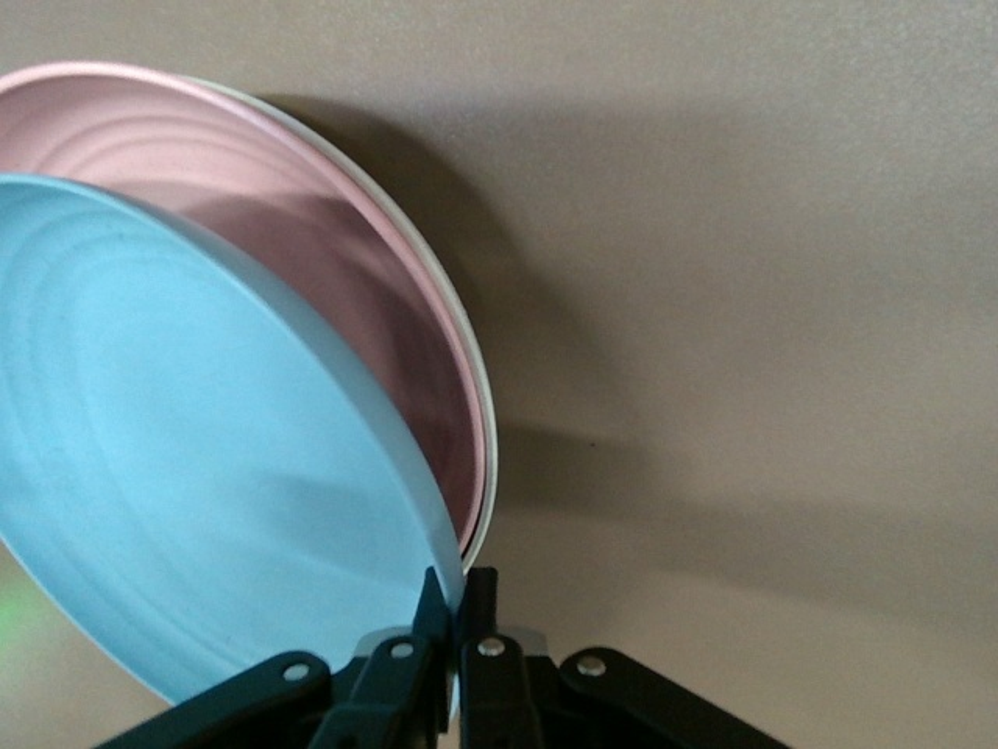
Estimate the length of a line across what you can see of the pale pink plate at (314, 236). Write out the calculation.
Actual span ≈ 14.0 cm
Edge pixels: (56, 64), (496, 440)
Apparent span = √((496 - 56)² + (440 - 64)²) = 579 px
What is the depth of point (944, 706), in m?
0.19
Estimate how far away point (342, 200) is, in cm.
15.6
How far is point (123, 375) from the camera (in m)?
0.18
